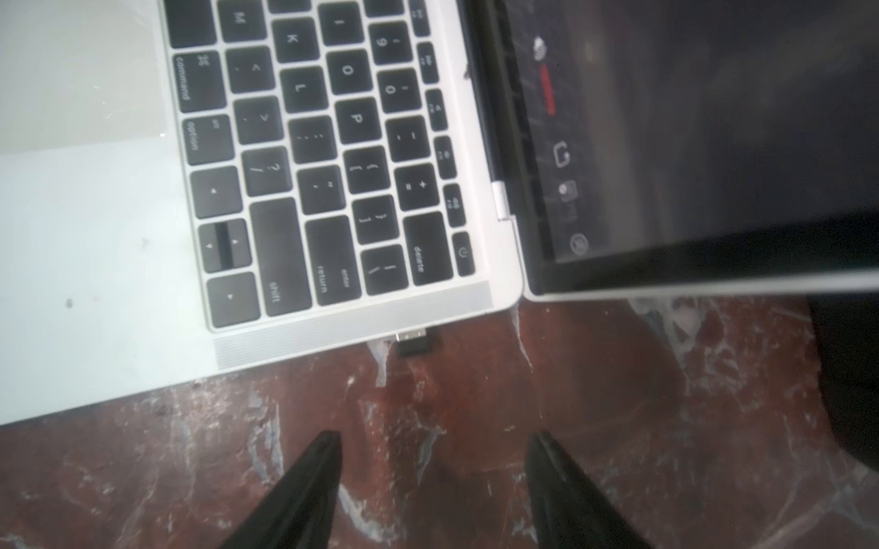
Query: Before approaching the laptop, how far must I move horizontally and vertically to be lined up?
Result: 2.2 inches to the left, then 2.5 inches up.
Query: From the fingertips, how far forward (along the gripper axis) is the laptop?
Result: 2.3 inches.
